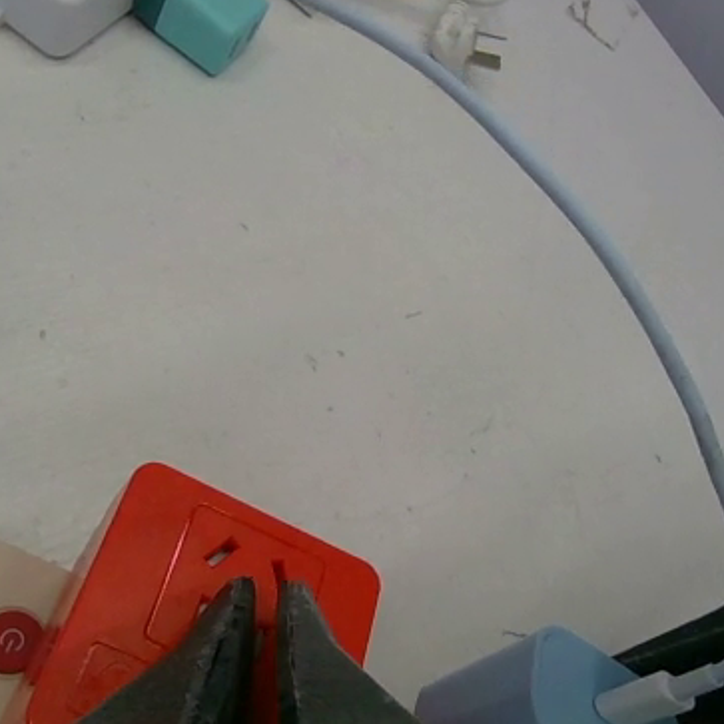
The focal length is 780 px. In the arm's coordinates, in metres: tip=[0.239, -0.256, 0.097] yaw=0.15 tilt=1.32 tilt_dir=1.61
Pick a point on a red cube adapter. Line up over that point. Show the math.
Red cube adapter: at (194, 531)
Spot straight below the gripper: (254, 604)
Offset right in the image ≈ -0.012 m
Offset up in the image ≈ 0.013 m
Image right, in the arm's axes = (cos(yaw), sin(yaw)) = (cos(0.15), sin(0.15)) = (0.989, 0.149)
Image up, in the arm's axes = (-sin(yaw), cos(yaw)) = (-0.149, 0.989)
Move = offset right · image right + offset up · image up = -0.012 · (0.989, 0.149) + 0.013 · (-0.149, 0.989) = (-0.014, 0.011) m
Target = tip + move = (0.239, -0.256) + (-0.014, 0.011) = (0.225, -0.245) m
Length of the move = √((-0.014)² + 0.011²) = 0.018 m
Lined up already (within 0.02 m)? 0.018 < 0.02, so yes
